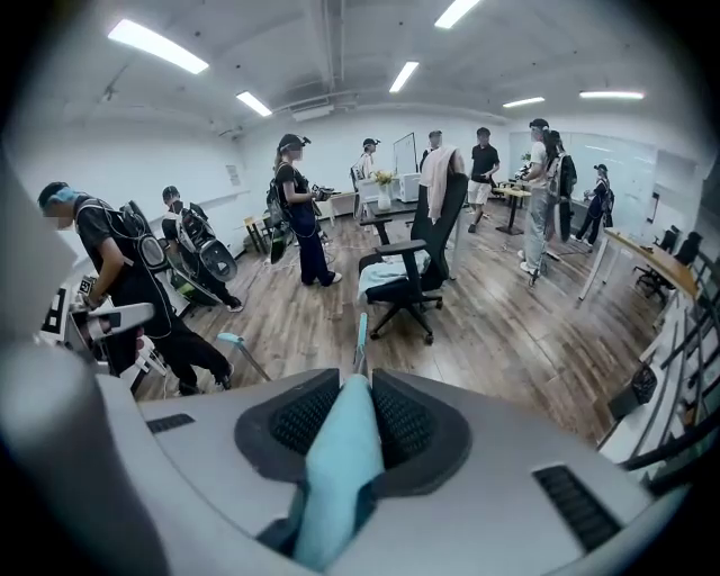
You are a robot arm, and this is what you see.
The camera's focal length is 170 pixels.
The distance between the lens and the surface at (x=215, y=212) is 2.944 meters.
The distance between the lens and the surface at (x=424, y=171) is 0.885 meters.
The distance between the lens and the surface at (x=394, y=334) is 1.245 meters.
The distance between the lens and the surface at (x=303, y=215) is 1.458 meters.
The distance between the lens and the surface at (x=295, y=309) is 1.692 meters.
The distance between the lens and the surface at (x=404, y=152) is 2.821 meters.
